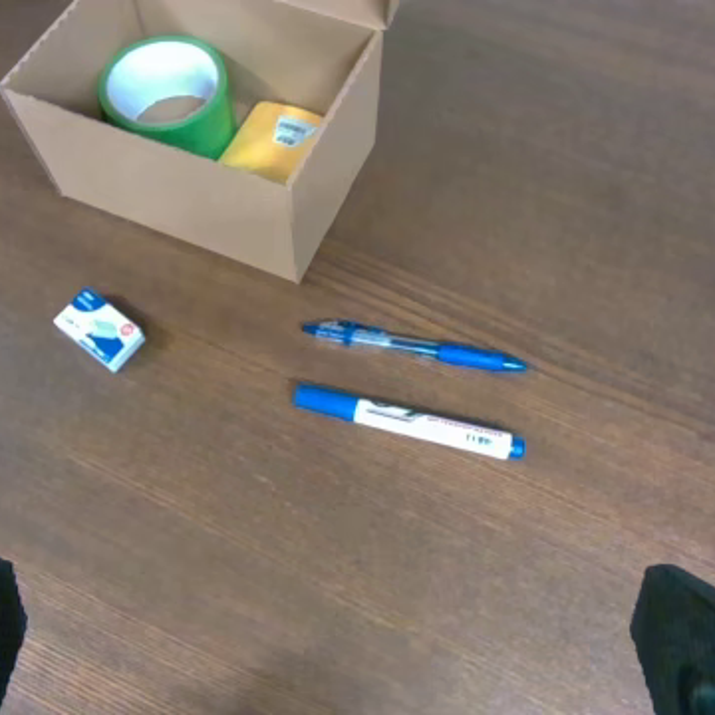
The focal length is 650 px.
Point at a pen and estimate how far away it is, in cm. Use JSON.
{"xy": [332, 404], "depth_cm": 39.0}
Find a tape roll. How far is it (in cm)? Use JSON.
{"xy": [169, 68], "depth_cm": 47.6}
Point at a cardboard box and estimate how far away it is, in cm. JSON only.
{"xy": [302, 46], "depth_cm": 42.7}
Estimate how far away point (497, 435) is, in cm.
37.9
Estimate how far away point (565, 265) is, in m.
0.44
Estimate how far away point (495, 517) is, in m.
0.37
